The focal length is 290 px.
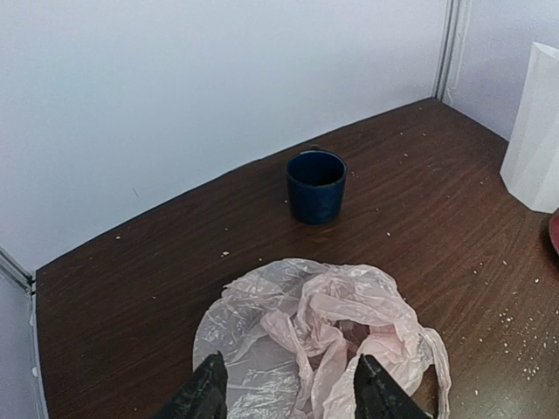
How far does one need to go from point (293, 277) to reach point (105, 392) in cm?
30.2

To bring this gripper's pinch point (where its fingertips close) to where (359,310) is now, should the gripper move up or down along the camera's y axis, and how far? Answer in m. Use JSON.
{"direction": "down", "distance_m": 0.043}

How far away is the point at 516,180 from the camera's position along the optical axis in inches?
18.03

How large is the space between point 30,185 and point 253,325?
1.400 ft

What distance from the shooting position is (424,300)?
0.358 meters

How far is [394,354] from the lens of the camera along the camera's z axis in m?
0.255

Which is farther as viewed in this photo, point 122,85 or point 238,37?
point 238,37

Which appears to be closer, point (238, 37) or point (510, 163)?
point (238, 37)

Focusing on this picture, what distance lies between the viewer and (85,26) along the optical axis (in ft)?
0.916

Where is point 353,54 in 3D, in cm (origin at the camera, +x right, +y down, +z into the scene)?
(14.2, -35.1, 55.3)

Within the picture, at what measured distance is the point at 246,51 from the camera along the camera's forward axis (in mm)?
440

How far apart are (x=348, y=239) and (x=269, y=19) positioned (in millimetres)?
390

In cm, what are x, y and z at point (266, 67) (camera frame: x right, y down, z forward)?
(-3.6, -27.0, 47.9)

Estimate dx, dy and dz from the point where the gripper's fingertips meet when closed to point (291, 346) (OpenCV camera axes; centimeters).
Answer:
(0.4, 8.5, 20.3)

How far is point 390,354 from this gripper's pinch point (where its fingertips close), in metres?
0.209

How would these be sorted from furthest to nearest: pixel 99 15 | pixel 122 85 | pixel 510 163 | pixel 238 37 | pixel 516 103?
pixel 516 103, pixel 510 163, pixel 238 37, pixel 122 85, pixel 99 15

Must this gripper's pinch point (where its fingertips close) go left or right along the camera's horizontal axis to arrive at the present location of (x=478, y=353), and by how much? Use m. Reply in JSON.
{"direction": "right", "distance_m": 0.245}

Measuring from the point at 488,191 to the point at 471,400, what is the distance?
0.396 m

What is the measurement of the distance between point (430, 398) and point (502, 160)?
0.562 m

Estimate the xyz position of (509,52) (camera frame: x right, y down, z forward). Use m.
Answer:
(0.580, -0.432, 0.529)

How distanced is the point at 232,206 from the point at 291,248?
136 mm

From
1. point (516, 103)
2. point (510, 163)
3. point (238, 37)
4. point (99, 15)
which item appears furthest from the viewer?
point (516, 103)

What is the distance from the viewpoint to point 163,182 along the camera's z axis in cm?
50.8

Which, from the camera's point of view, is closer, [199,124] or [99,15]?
[99,15]

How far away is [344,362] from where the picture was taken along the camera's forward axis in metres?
0.277

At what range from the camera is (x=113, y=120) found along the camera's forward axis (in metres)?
0.390

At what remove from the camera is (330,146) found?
604mm
